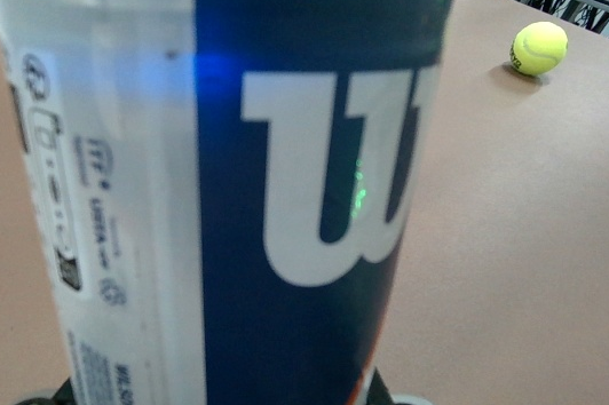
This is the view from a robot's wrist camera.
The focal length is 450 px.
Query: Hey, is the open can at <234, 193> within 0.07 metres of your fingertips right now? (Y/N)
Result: N.
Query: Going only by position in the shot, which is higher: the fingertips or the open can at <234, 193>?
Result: The open can at <234, 193>.
